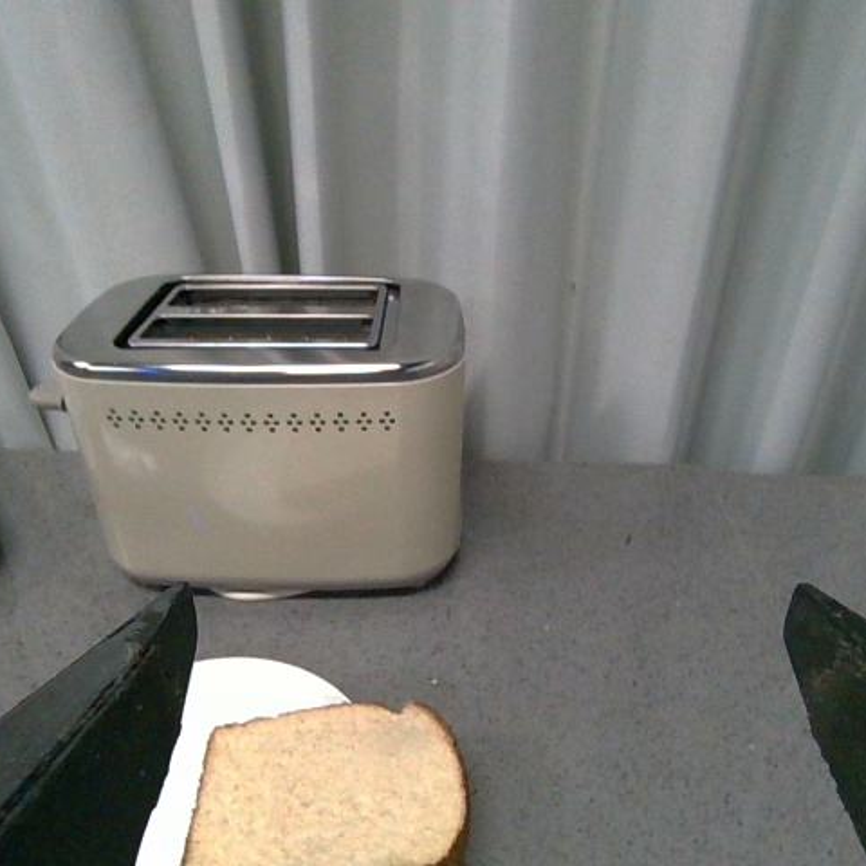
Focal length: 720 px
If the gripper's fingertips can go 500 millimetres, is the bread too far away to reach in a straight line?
Nope.

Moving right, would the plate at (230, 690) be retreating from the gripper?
Nope.

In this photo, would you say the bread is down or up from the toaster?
Down.

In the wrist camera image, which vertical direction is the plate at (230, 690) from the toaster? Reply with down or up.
Down.

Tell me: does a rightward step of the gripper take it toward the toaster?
Nope.

